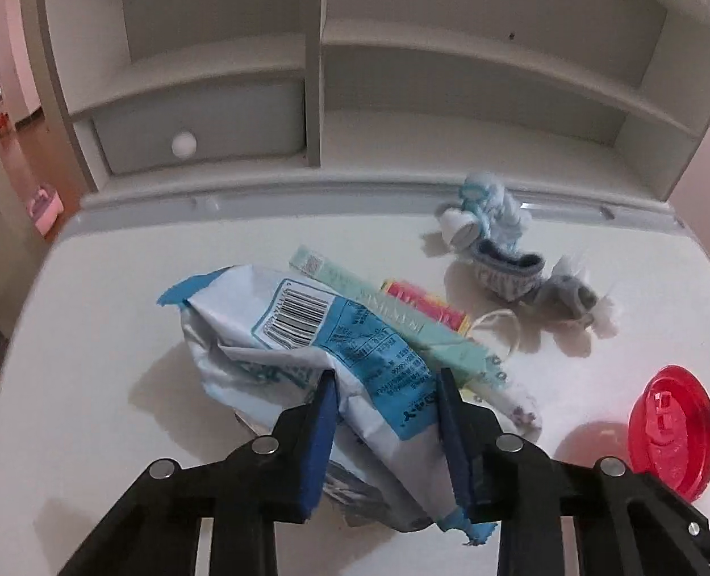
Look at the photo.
Q1. Let me know the depth of the wrapper located at <320, 361>. (Unit: cm) Just the number.
A1. 11.6

Q2. dist the point at <553, 243> to the wrapper located at <320, 361>, in cm? Just the number.
A2. 25.5

Q3. Determine whether the point at <110, 311> or the point at <280, 467> is closer to the camera.
A3. point at <280, 467>

